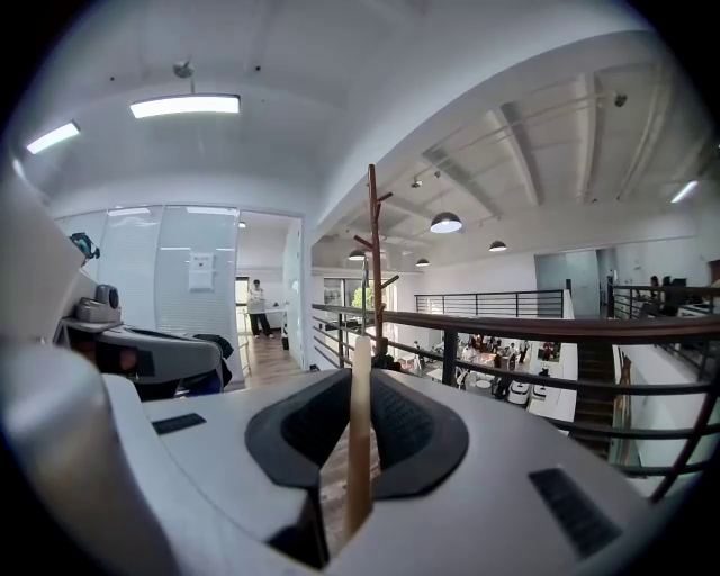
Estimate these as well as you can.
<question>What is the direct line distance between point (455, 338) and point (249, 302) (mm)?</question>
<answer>4601 mm</answer>
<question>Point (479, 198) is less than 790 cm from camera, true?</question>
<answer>yep</answer>
